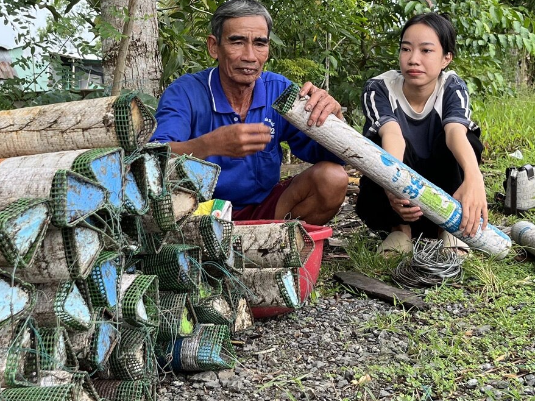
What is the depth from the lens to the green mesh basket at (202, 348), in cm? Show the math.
Opposite edges: (160, 356), (234, 354)
Physical size across the line of sight ~ 26.0 cm
Size in pixels = sqrt((234 - 160)**2 + (356 - 354)**2) = 74 px
Focal length ~ 750 px
Distance = focal length * physical size / size in pixels = 750 * 26.0 / 74 = 263.5 cm
